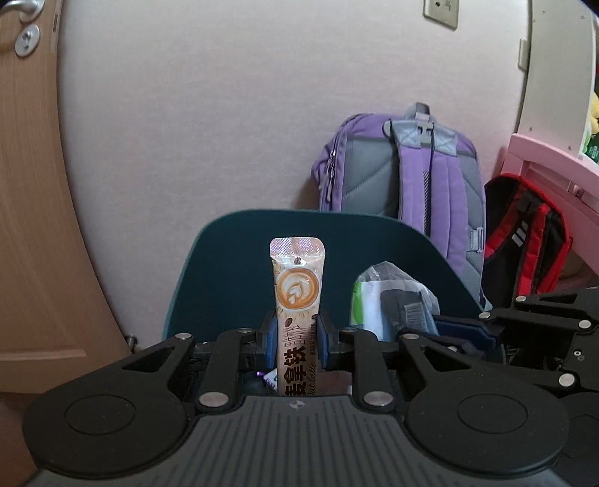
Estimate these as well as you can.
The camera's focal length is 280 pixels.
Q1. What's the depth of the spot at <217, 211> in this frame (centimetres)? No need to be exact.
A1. 52 cm

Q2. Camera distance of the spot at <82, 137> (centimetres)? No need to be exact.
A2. 38 cm

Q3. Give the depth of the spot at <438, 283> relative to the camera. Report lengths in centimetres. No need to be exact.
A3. 23 cm

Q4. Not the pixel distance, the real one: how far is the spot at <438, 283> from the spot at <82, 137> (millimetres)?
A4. 602 mm

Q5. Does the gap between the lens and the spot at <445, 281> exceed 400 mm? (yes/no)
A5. no

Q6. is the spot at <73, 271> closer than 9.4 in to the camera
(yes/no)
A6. no

